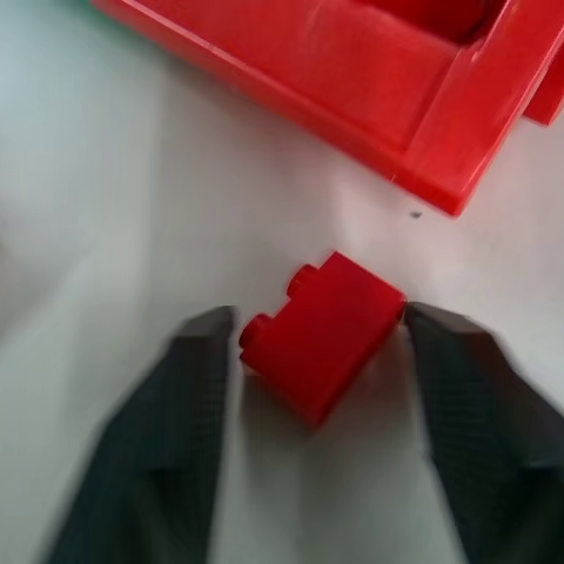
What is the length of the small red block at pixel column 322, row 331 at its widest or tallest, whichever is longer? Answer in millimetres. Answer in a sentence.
The overall length of the small red block at pixel column 322, row 331 works out to 35 millimetres.
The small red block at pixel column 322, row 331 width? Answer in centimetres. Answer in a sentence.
The real width of the small red block at pixel column 322, row 331 is roughly 2.2 centimetres.
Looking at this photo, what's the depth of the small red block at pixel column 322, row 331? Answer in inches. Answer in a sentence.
Relative to the camera, the small red block at pixel column 322, row 331 sits at a depth of 3.9 inches.
